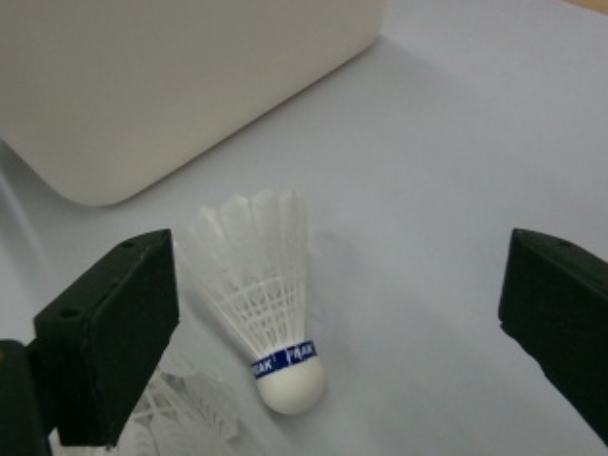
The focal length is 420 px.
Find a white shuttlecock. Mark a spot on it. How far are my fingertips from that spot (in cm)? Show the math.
Where the fingertips would meet: at (336, 249), depth ≈ 11.2 cm
White shuttlecock: at (243, 241), depth ≈ 15.4 cm
Ahead = object depth - fingertip depth = 15.4 - 11.2 = 4.2 cm
Right of the fingertips ≈ -3.1 cm
Down from the fingertips ≈ 0.0 cm
Total distance = √(ahead² + right² + down²) = √(4.2² + (-3.1)² + 0.0²) = 5.2 cm
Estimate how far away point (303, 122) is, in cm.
26.2
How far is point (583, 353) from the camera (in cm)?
7.5
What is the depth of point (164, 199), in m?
0.24
